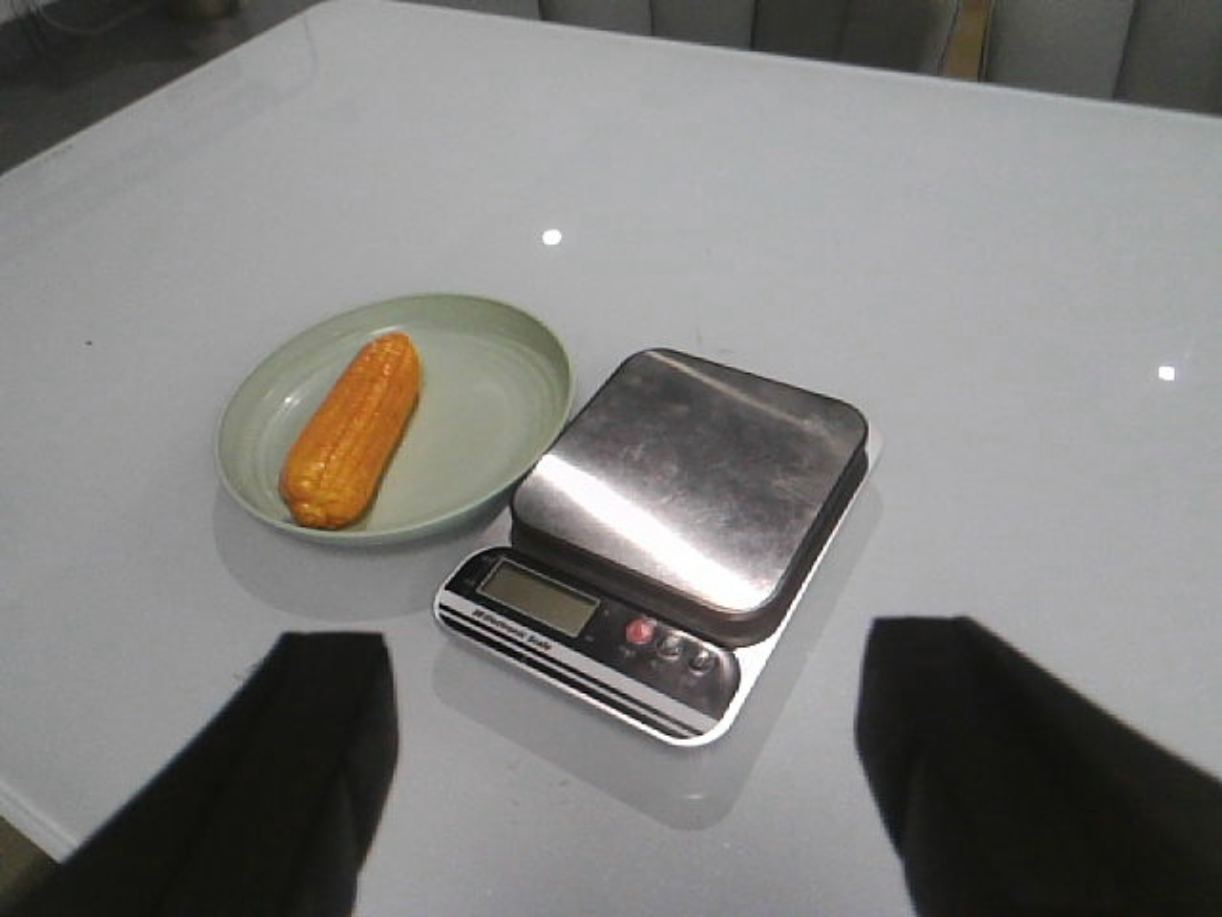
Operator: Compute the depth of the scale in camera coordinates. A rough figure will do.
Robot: 42 centimetres
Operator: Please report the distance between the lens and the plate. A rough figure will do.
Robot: 54 centimetres
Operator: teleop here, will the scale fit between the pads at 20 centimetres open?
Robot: yes
